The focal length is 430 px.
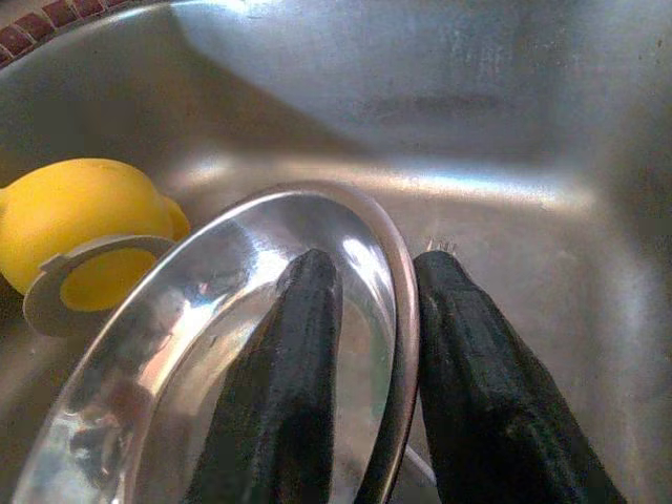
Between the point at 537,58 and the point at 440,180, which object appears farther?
the point at 440,180

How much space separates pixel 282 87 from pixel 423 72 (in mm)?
93

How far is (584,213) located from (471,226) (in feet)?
0.206

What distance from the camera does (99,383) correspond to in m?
0.165

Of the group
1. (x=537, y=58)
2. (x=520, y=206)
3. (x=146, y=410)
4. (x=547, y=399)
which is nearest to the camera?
(x=547, y=399)

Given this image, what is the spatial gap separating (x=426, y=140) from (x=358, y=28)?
0.256ft

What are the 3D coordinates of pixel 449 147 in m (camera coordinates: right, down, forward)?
(0.072, -0.061, 0.265)

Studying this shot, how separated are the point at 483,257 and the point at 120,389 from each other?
20.2 cm

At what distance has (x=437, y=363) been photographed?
0.072m

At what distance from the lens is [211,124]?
0.319 meters

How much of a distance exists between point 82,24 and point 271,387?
30.8cm

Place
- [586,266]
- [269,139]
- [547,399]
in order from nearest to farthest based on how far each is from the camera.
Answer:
[547,399]
[586,266]
[269,139]

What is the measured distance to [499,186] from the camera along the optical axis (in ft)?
0.865

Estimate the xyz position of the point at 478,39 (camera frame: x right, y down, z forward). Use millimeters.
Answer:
(70, -101, 207)

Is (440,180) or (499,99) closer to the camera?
(499,99)

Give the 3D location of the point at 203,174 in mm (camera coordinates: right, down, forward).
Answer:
(-105, -57, 340)

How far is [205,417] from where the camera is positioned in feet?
0.501

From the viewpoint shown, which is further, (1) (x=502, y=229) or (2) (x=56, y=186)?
(1) (x=502, y=229)

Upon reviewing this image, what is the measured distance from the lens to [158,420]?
16.3 cm

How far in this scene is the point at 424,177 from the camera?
11.22 inches

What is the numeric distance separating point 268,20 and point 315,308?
0.221m

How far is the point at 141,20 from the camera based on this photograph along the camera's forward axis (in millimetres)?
273

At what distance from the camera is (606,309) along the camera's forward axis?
0.695 ft
